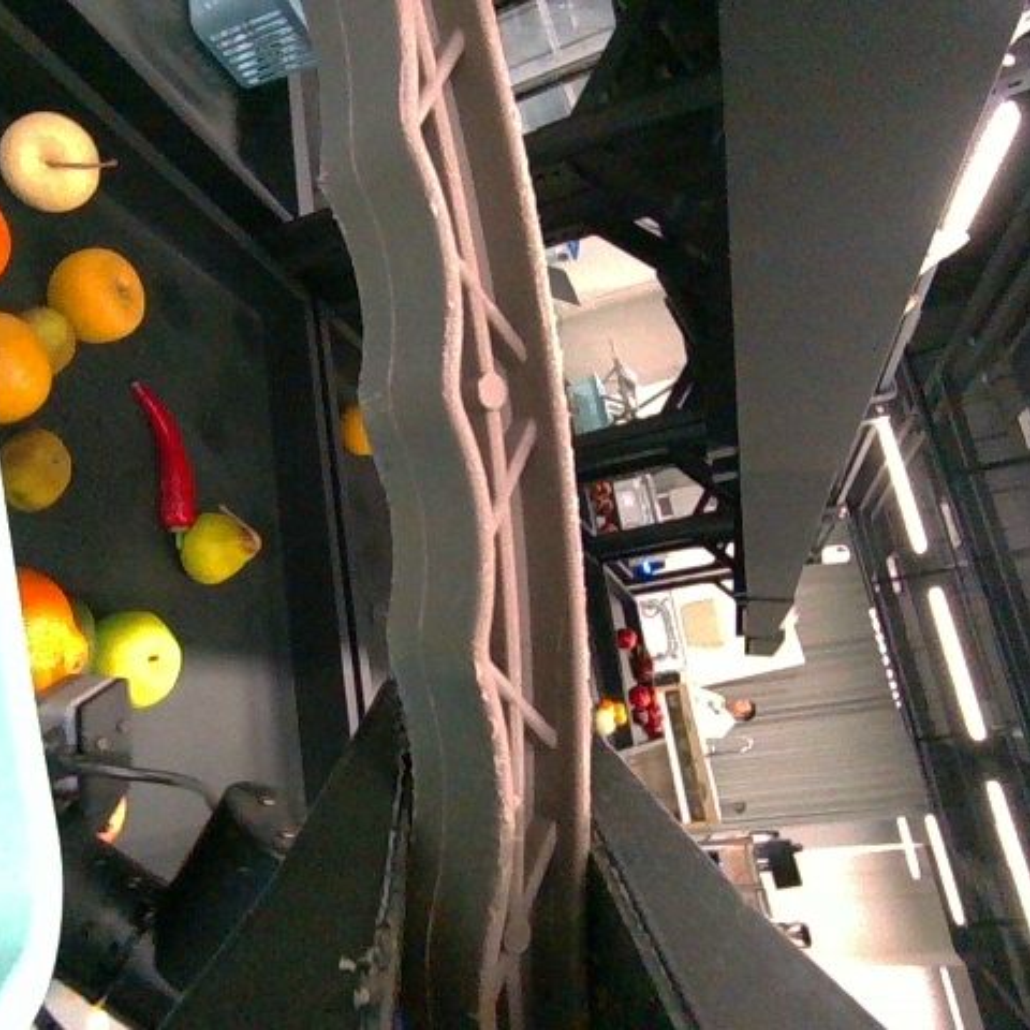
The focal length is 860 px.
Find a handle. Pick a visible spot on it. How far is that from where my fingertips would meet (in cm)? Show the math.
Where the fingertips would meet: pixel (464, 704), depth ≈ 10.2 cm
Handle: pixel (455, 432), depth ≈ 6.9 cm
Forward = object depth - fingertip depth = 6.9 - 10.2 = -3.3 cm
Right of the fingertips ≈ -0.4 cm
Down from the fingertips ≈ -2.9 cm
Distance = √(forward² + right² + down²) = √((-3.3)² + (-0.4)² + (-2.9)²) = 4.4 cm
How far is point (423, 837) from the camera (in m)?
0.071
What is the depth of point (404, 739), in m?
0.082
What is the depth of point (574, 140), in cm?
93.3
